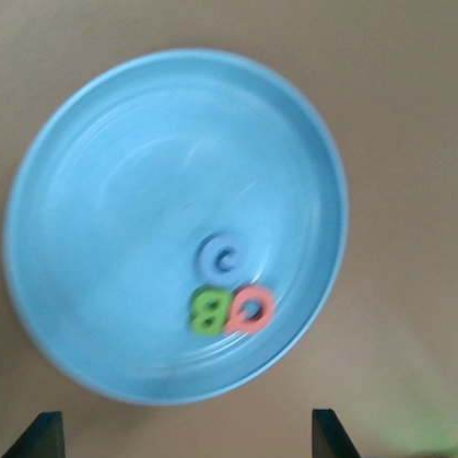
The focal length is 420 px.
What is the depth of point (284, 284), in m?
0.287
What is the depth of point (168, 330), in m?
0.265
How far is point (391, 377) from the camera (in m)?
0.371
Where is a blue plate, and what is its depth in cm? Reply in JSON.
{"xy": [185, 148], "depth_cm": 23.9}
